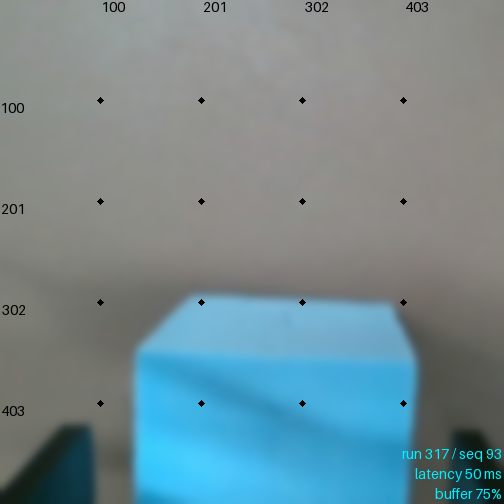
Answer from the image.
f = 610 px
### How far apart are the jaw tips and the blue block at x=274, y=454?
3.6 centimeters, roughly.

